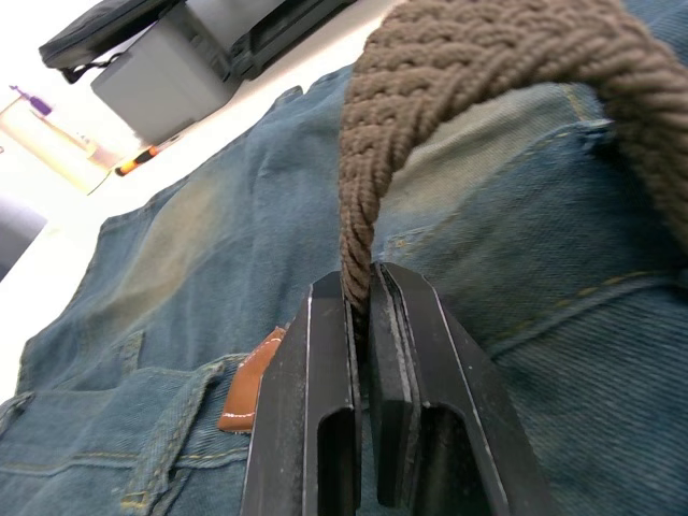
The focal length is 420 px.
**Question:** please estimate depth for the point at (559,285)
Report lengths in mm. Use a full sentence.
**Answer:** The estimated depth of the point at (559,285) from the camera is 92 mm.

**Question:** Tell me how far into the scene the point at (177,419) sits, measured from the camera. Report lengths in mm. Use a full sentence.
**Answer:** Relative to the camera, the point at (177,419) sits at a depth of 156 mm.

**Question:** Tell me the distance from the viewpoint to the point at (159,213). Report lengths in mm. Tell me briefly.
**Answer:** The scene depth at the point at (159,213) is 405 mm.

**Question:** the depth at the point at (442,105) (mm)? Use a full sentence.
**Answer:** Seen from the camera, the point at (442,105) lies at a depth of 66 mm.

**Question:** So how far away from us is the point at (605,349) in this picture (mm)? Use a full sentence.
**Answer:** The point at (605,349) lies at roughly 83 mm from the camera.

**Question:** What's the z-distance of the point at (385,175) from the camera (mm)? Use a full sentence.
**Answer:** Looking through the camera, the point at (385,175) is about 71 mm away.

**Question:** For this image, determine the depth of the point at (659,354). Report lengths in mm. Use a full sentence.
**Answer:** Relative to the camera, the point at (659,354) sits at a depth of 78 mm.

